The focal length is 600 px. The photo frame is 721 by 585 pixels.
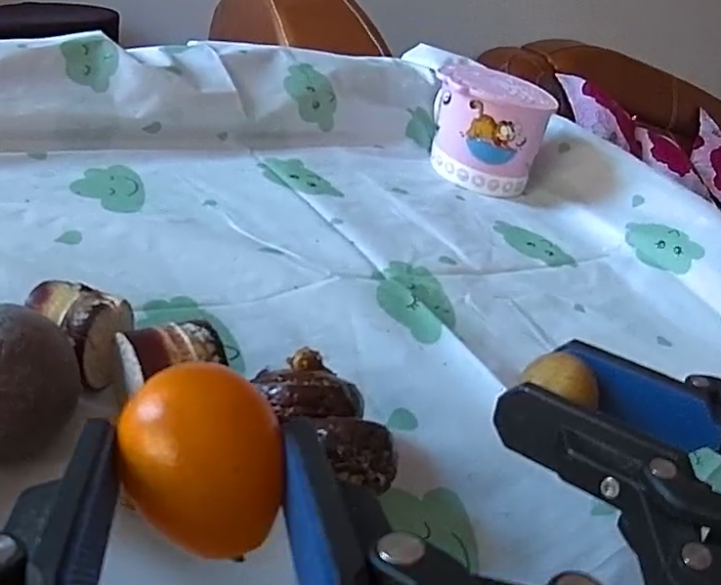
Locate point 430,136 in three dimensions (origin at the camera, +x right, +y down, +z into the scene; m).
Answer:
(0.067, -0.139, 0.528)

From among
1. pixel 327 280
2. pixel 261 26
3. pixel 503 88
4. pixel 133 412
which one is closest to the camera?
pixel 133 412

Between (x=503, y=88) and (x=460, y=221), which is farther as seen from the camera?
(x=503, y=88)

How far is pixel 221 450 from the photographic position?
0.340 feet

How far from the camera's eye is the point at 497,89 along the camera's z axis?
447 mm

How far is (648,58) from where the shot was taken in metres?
2.906

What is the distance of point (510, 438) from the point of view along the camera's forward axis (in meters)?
0.148

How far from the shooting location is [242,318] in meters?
0.248

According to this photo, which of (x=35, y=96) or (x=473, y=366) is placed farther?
(x=35, y=96)

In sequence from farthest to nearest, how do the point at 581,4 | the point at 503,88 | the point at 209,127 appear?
the point at 581,4
the point at 503,88
the point at 209,127

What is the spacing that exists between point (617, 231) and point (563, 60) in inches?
95.10

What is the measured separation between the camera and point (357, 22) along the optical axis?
4.494ft

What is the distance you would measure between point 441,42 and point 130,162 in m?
2.517

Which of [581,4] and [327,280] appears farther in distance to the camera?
[581,4]

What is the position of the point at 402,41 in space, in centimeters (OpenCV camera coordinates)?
(23.9, -111.4, 253.6)

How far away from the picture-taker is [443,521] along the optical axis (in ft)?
0.612

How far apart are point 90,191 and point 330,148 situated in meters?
0.204

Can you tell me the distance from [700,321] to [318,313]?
0.915 feet

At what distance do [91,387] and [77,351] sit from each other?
1.7 centimetres

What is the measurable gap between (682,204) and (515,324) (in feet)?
0.811

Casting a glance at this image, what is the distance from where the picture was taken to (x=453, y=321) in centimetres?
28.8

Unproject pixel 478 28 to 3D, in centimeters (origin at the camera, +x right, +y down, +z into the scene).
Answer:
(61.1, -120.5, 258.6)

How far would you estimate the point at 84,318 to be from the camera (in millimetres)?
178
